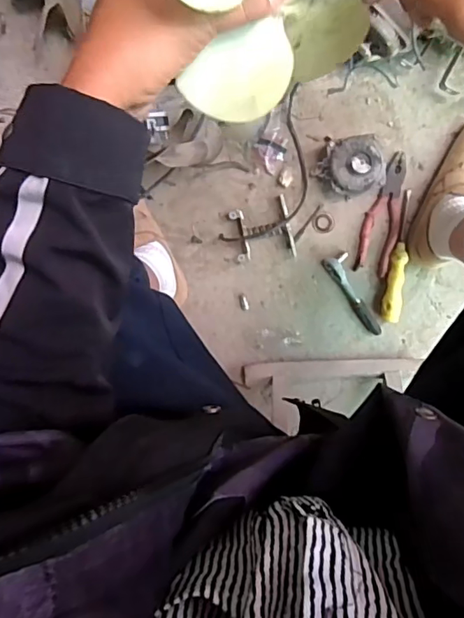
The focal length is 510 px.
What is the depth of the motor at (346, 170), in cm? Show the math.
Opposite edges: (316, 166), (385, 166)
Actual span parallel to the image plane ≈ 10.4 cm
Apparent span = 385 - 316 = 69 px
Depth = focal length * actual span / apparent span = 510 * 10.4 / 69 = 76.9 cm
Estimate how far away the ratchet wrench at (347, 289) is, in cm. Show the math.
Opposite edges: (332, 257), (371, 334)
Actual span parallel to the image plane ≈ 13.9 cm
Apparent span = sqrt((371 - 332)^2 + (334 - 257)^2) = 86 px
Depth = focal length * actual span / apparent span = 510 * 13.9 / 86 = 82.4 cm
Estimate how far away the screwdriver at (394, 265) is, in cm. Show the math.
Opposite edges: (407, 190), (388, 323)
Actual span parallel to the image plane ≈ 21.4 cm
Apparent span = sqrt((407 - 388)^2 + (323 - 190)^2) = 134 px
Depth = focal length * actual span / apparent span = 510 * 21.4 / 134 = 81.4 cm
